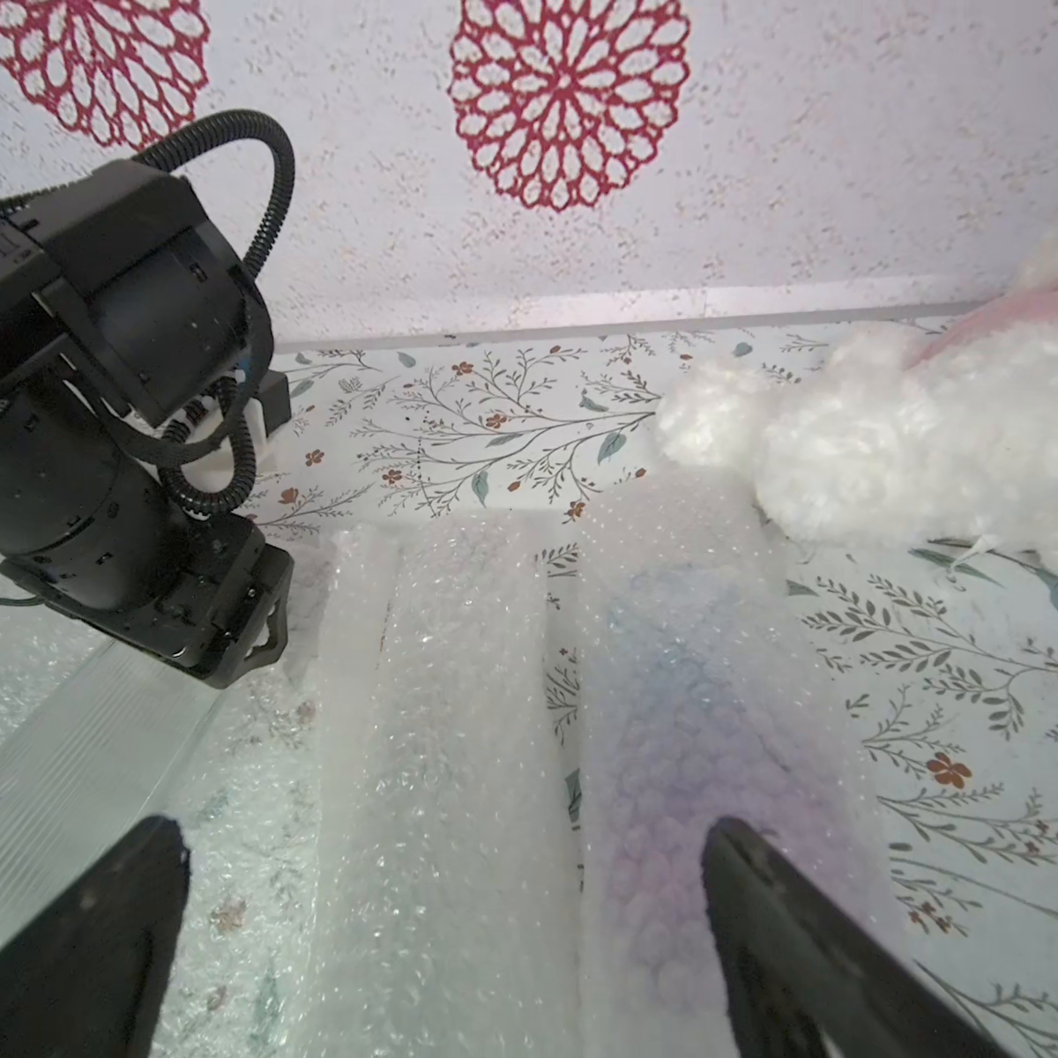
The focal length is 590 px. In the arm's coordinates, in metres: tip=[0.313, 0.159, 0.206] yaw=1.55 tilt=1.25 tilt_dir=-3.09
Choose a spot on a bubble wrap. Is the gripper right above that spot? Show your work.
Bubble wrap: pixel (718, 733)
Spot straight below the gripper: (534, 995)
Offset right in the picture ≈ 0.070 m
Offset up in the picture ≈ 0.060 m
Picture right, in the arm's axes = (cos(yaw), sin(yaw)) = (cos(1.55), sin(1.55)) = (0.021, 1.000)
Picture up, in the arm's axes = (-sin(yaw), cos(yaw)) = (-1.000, 0.021)
Move = offset right * picture right + offset up * picture up = 0.070 * (0.021, 1.000) + 0.060 * (-1.000, 0.021) = (-0.059, 0.071) m
Goal = tip + move = (0.313, 0.159) + (-0.059, 0.071) = (0.254, 0.230) m
Length of the move = sqrt((-0.059)^2 + 0.071^2) = 0.092 m
Lined up (within 0.02 m)? 0.092 >= 0.02, so no
